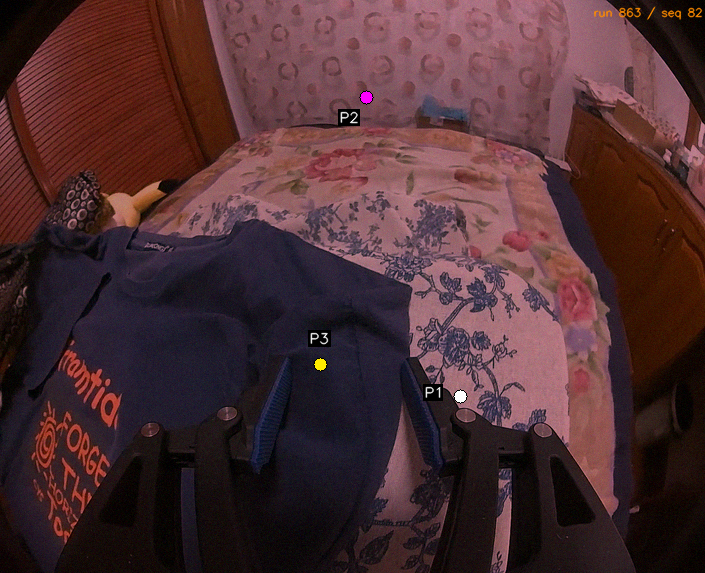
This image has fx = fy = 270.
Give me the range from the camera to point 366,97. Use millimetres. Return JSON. {"value_mm": 1459}
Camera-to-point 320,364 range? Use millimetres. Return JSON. {"value_mm": 115}
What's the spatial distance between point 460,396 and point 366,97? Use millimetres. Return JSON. {"value_mm": 1894}
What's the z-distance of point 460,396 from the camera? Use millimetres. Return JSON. {"value_mm": 116}
